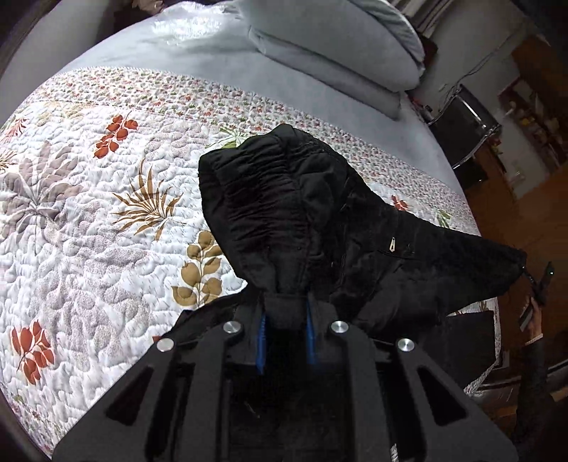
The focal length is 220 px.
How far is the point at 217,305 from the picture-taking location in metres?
0.122

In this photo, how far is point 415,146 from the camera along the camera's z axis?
0.728 meters

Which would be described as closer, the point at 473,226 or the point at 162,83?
the point at 162,83

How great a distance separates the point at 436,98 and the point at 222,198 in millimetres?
2390

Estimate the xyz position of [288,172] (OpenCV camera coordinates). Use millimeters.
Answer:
(2, -44, 154)

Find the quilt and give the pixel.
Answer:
(89, 220)

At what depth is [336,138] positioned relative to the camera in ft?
1.597

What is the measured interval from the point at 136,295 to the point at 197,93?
1.233ft

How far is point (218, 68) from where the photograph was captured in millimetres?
412

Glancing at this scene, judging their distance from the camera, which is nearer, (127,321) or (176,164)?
(127,321)

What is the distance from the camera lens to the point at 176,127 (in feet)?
0.927

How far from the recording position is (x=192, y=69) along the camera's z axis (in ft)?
1.203

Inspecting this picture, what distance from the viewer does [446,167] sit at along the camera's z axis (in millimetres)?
830

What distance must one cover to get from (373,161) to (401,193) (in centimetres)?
11.1

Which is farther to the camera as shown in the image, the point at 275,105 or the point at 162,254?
the point at 275,105

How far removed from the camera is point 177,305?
0.616 ft

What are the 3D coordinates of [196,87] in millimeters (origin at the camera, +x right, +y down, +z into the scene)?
(-180, -296, 344)

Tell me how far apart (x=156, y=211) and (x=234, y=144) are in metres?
0.169
